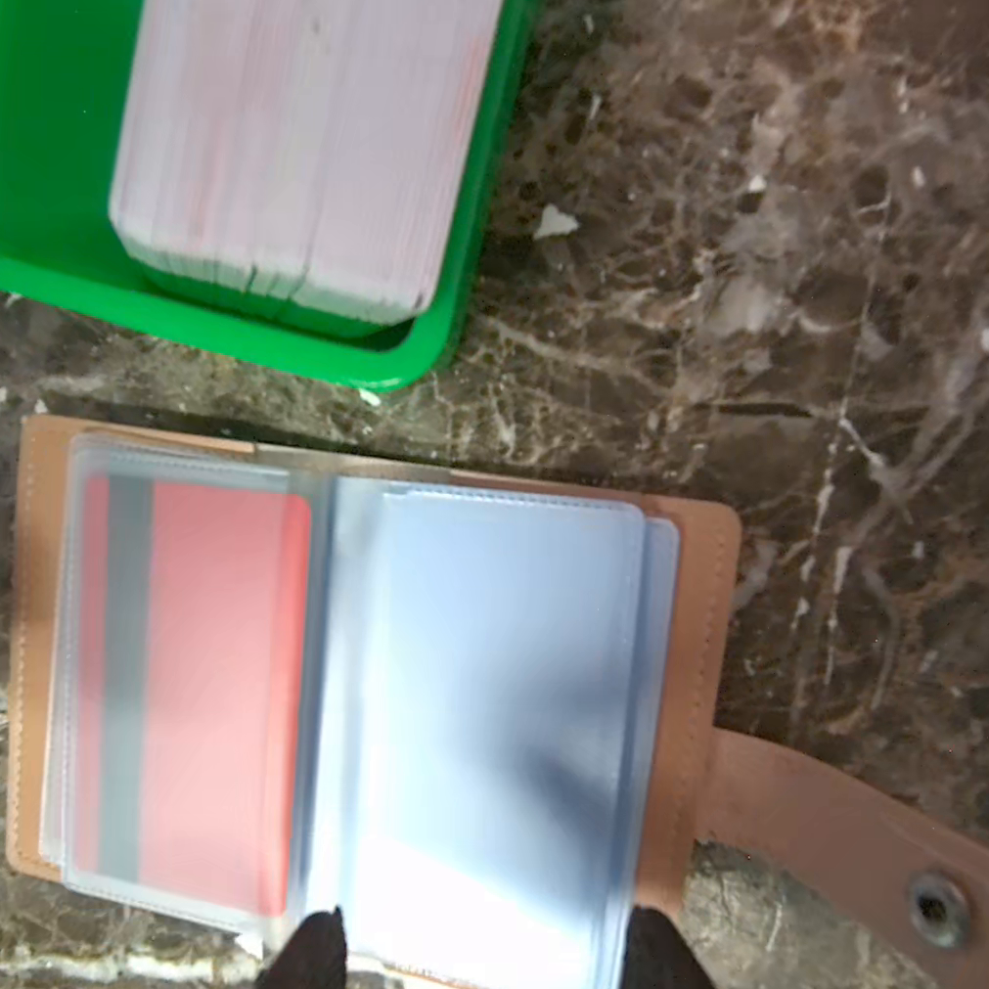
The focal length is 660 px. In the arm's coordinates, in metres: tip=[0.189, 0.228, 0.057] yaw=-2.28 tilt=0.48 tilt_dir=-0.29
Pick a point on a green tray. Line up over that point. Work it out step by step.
Green tray: pixel (45, 69)
Where the gripper would land: (518, 835)
Offset right in the image ~ -0.080 m
Offset up in the image ~ 0.130 m
Image right, in the arm's axes = (cos(yaw), sin(yaw)) = (cos(-2.28), sin(-2.28)) = (-0.651, -0.759)
Image up, in the arm's axes = (-sin(yaw), cos(yaw)) = (0.759, -0.651)
Move = offset right * image right + offset up * image up = -0.080 * (-0.651, -0.759) + 0.130 * (0.759, -0.651) = (0.151, -0.024) m
New position = tip + move = (0.189, 0.228) + (0.151, -0.024) = (0.340, 0.204) m
Length of the move = sqrt(0.151**2 + (-0.024)**2) = 0.153 m
Already lined up (within 0.02 m)? 0.153 >= 0.02, so no
